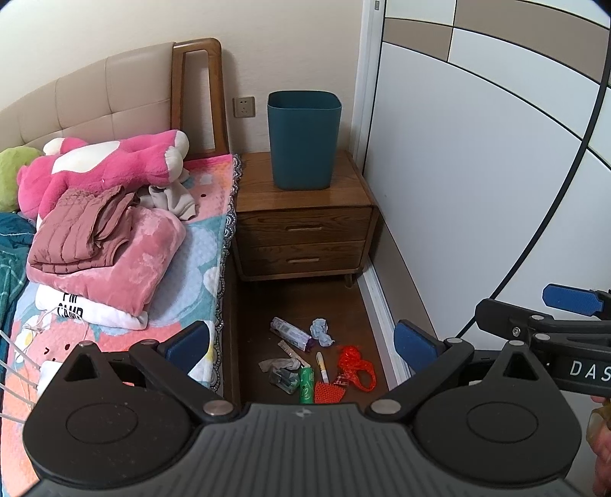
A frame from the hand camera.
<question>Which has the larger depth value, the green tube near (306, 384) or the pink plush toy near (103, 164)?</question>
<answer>The green tube</answer>
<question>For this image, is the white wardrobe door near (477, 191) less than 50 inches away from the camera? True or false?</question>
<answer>True</answer>
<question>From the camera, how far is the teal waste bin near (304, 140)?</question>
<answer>76.7 centimetres</answer>
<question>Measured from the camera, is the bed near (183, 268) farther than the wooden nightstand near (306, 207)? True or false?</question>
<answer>False</answer>
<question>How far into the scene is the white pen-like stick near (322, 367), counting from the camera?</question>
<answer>96.1 centimetres</answer>
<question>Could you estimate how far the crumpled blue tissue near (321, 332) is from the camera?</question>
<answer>104.1 centimetres</answer>
